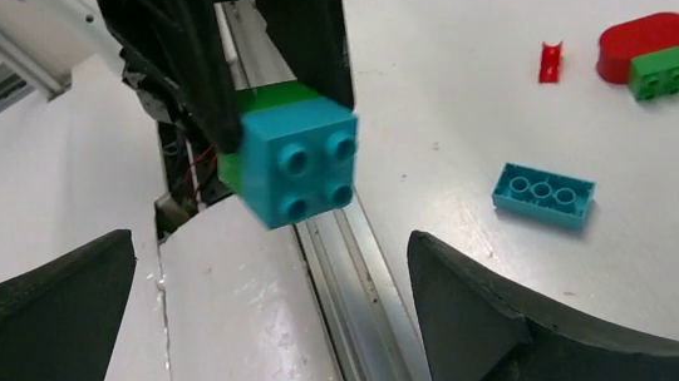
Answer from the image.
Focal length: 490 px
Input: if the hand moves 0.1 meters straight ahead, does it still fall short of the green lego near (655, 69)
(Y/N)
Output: Y
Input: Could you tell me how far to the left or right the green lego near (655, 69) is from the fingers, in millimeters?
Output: right 278 millimeters
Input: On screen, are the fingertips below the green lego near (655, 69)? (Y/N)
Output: Y
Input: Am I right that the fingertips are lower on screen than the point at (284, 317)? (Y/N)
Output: N
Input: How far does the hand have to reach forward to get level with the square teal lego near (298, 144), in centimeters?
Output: ~1.5 centimeters
